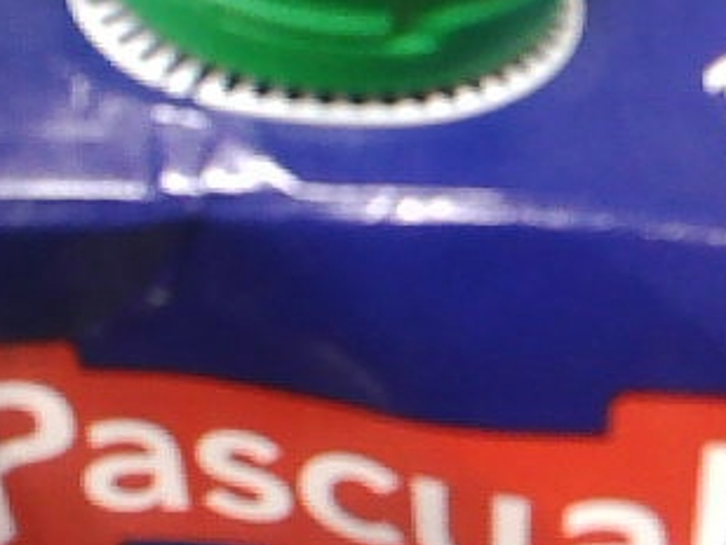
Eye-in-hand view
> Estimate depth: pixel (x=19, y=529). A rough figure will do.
Around 67 millimeters.
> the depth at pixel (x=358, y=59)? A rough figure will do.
Around 54 millimeters.
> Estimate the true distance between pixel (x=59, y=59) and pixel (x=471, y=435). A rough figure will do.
Around 28 millimeters.
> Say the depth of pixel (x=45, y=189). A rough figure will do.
Around 53 millimeters.
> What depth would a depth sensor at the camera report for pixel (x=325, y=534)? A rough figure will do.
Around 65 millimeters.
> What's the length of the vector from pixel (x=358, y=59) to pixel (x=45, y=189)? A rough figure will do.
Around 16 millimeters.
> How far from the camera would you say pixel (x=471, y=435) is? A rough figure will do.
Around 59 millimeters.
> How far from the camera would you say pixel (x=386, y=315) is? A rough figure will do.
Around 55 millimeters.
